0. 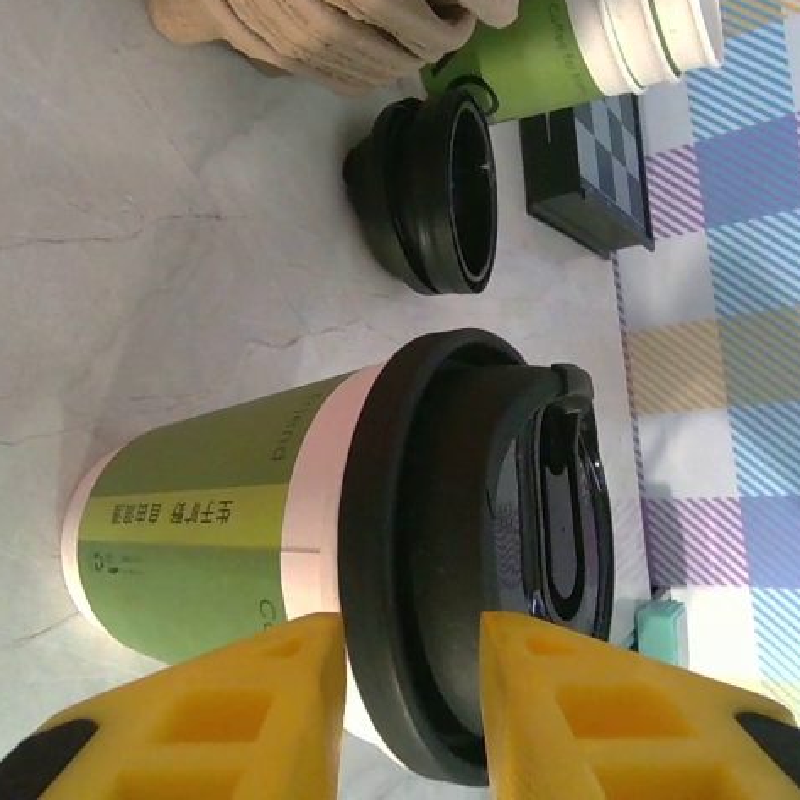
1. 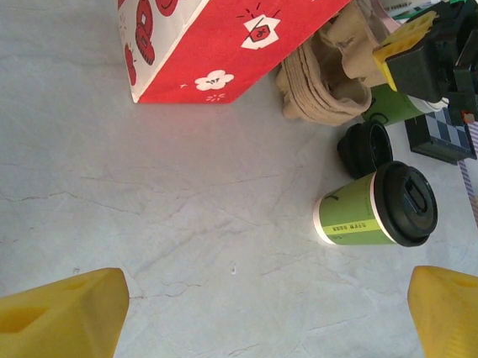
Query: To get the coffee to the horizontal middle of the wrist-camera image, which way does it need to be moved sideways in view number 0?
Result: Right.
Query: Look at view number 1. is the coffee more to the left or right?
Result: Right.
